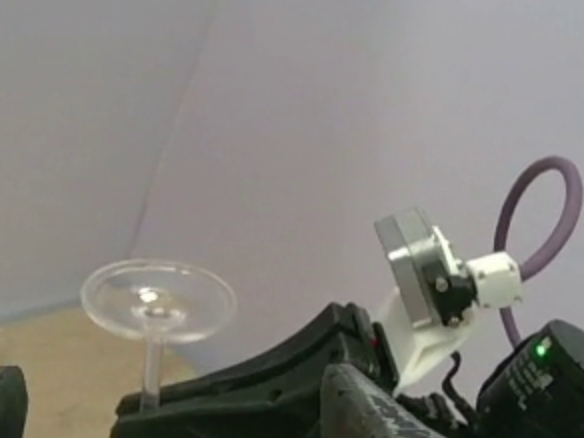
I need to know which is nearer the camera, the surface at <407, 107> or the surface at <89, 251>.
1: the surface at <89, 251>
2: the surface at <407, 107>
2: the surface at <407, 107>
I need to know which is nearer the camera, the surface at <503, 21> or the surface at <217, 99>.
1: the surface at <503, 21>
2: the surface at <217, 99>
1: the surface at <503, 21>
I need to know which is nearer the camera, the surface at <189, 351> or the surface at <355, 299>.
1: the surface at <189, 351>
2: the surface at <355, 299>
2: the surface at <355, 299>
